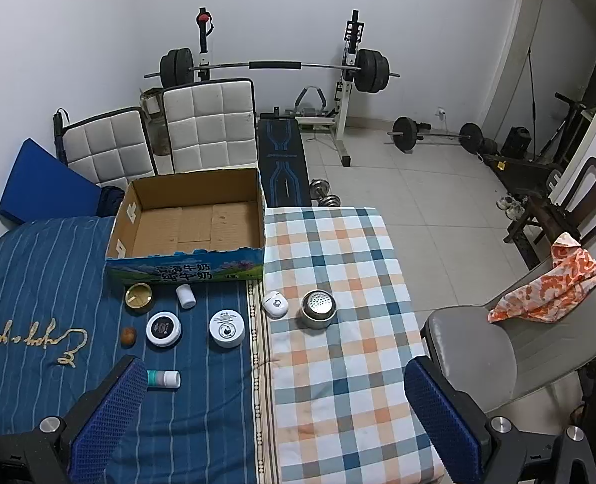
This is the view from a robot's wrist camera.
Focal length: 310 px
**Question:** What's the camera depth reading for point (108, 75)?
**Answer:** Looks like 127.9 cm.

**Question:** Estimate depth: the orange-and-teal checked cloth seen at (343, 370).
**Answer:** It's about 54.0 cm away.

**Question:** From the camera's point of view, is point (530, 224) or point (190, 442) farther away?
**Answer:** Farther: point (530, 224)

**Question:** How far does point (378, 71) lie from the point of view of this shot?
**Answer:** Looks like 170.0 cm.

